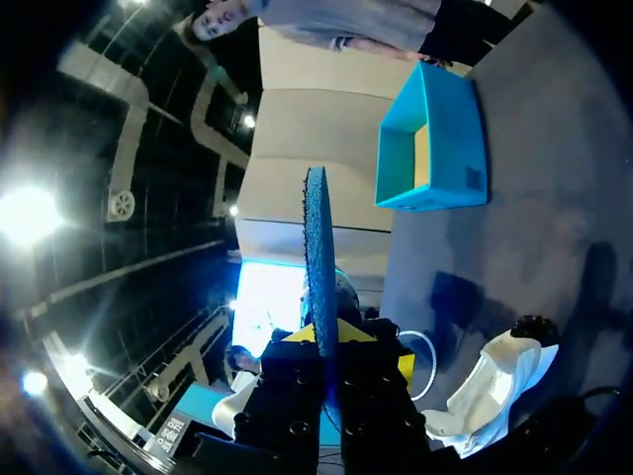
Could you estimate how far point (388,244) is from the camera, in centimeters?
192
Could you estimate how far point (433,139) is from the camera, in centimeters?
29
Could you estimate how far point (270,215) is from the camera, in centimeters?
180
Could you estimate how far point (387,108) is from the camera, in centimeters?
182
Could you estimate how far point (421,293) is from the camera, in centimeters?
56
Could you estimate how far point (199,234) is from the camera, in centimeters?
452
